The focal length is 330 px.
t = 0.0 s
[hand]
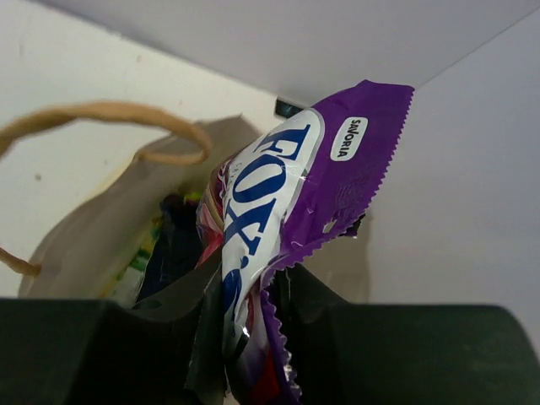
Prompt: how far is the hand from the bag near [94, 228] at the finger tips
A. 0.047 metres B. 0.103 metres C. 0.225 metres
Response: B

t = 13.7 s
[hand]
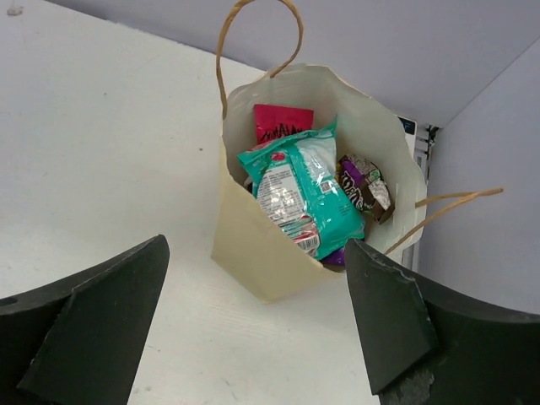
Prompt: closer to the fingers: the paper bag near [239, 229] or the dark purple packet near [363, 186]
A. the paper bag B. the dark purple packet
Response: A

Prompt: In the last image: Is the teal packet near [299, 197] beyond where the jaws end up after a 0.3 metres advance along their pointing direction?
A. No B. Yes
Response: A

